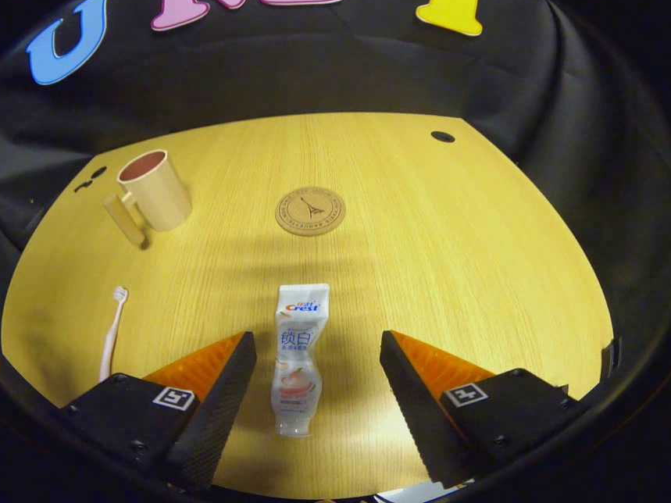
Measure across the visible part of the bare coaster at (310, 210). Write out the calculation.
Real size ~ 9.7 cm
Edge pixels: (276, 211), (345, 211)
Size in the image = 345 - 276 = 69 px
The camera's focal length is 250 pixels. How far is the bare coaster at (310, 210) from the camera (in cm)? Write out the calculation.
Distance from the camera = focal length * real size / size in the image = 250 * 9.7 / 69 = 35.1 cm
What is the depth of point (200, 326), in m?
0.230
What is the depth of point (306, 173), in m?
0.410
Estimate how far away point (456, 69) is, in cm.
41.5
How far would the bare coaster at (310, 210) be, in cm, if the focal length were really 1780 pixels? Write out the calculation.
Distance from the camera = focal length * real size / size in the image = 1780 * 9.7 / 69 = 250.2 cm
